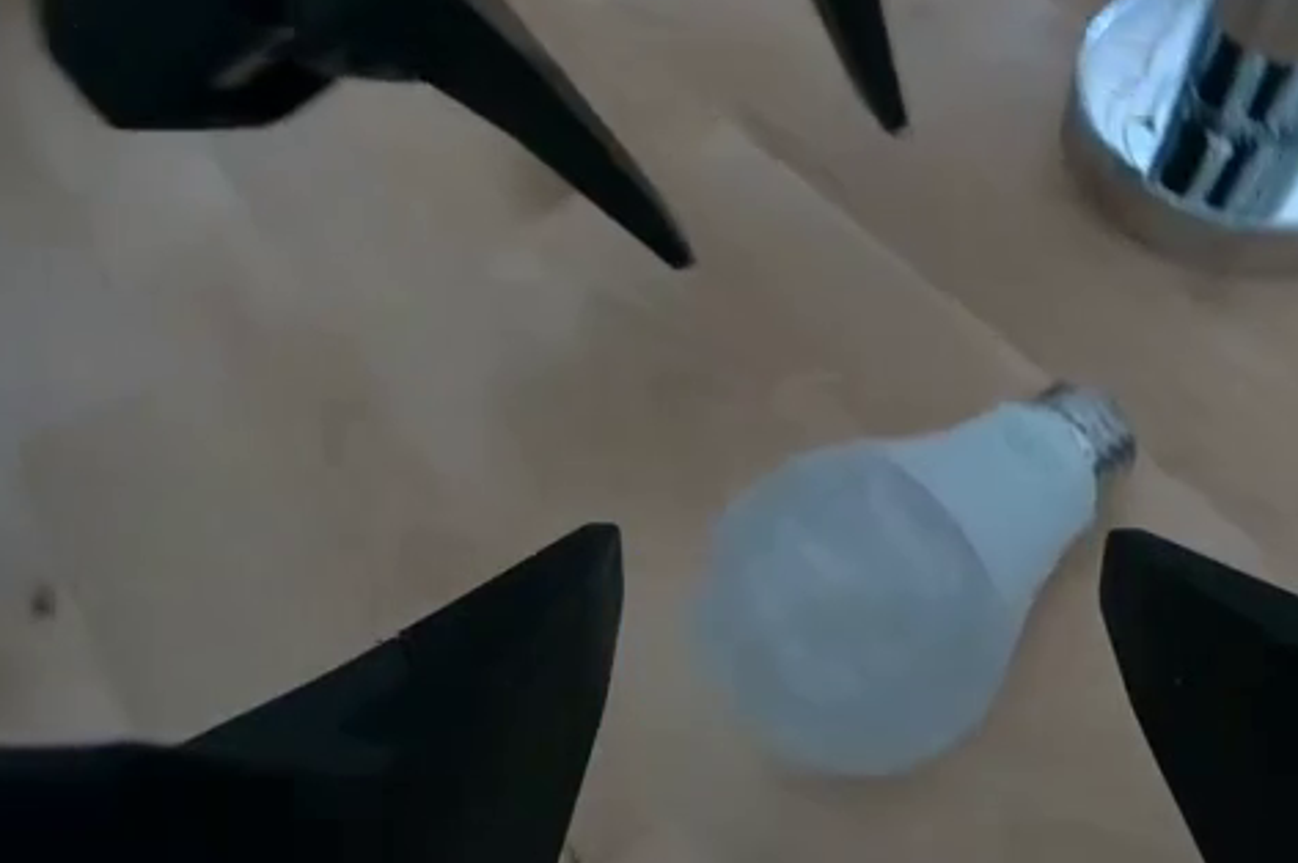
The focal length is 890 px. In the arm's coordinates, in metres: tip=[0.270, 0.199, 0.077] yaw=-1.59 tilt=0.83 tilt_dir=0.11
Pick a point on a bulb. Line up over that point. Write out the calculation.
Bulb: pixel (892, 542)
Spot straight below the gripper: (882, 613)
Gap right in the image ≈ 0.002 m
Gap up in the image ≈ 0.011 m
Image right, in the arm's axes = (cos(yaw), sin(yaw)) = (cos(-1.59), sin(-1.59)) = (-0.019, -1.000)
Image up, in the arm's axes = (-sin(yaw), cos(yaw)) = (1.000, -0.019)
Move = gap right × image right + gap up × image up = 0.002 × (-0.019, -1.000) + 0.011 × (1.000, -0.019) = (0.011, -0.002) m
New position = tip + move = (0.270, 0.199) + (0.011, -0.002) = (0.281, 0.197) m
Length of the move = √(0.011² + (-0.002)²) = 0.011 m
Lined up already (within 0.02 m)? 0.011 < 0.02, so yes
